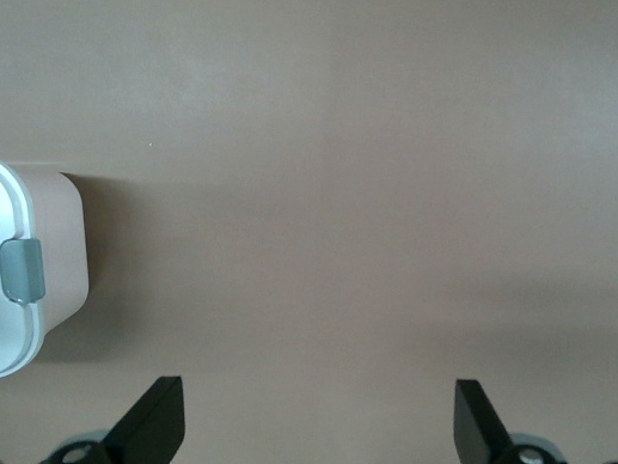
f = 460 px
Would you say the lid at [7, 290] is left or right of the gripper? -> left
how far is the lid at [7, 290] in front of gripper along the direction its pointing
Answer in mm. No need to be exact. Number only. -> 276
